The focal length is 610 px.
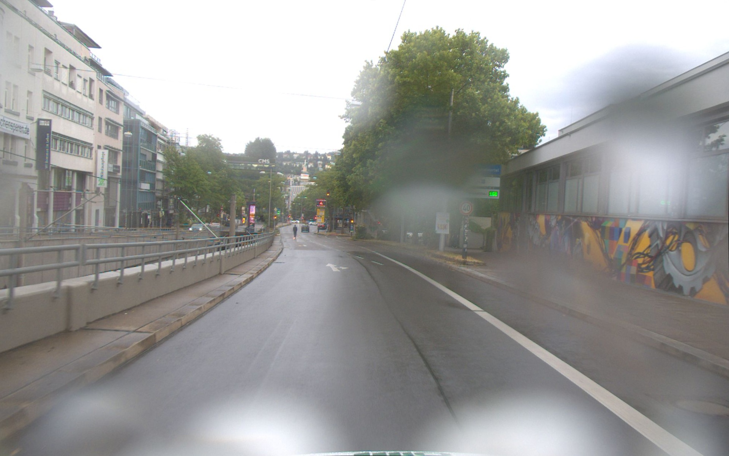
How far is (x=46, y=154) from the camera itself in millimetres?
50205

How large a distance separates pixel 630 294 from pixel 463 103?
2163 cm

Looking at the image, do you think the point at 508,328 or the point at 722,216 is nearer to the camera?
the point at 508,328

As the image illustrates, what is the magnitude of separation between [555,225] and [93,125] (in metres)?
53.8

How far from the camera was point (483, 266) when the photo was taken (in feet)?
80.6

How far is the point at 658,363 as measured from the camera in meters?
7.43

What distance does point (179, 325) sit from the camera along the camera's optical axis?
29.2 feet

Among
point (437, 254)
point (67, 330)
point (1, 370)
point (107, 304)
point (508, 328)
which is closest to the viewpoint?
point (1, 370)

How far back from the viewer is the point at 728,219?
14.4 m

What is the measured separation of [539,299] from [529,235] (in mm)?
23022

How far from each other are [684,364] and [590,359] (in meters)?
1.12

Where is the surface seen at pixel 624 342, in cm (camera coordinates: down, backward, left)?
(160, -874, -363)

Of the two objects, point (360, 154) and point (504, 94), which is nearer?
point (504, 94)

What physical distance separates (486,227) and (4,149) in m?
39.4

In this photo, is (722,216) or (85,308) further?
(722,216)

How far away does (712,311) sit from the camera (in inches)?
454

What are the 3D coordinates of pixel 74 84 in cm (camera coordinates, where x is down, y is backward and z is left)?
(-1280, -5881, 2842)

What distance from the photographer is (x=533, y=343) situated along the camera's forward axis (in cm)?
848

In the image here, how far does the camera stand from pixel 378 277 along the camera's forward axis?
19414mm

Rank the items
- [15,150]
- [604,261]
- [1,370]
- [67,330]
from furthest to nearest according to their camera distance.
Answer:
[15,150]
[604,261]
[67,330]
[1,370]

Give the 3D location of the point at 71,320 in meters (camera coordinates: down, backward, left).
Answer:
(1.12, -7.46, 3.64)

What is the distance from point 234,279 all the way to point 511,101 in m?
28.0

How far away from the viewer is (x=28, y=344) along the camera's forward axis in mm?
6509
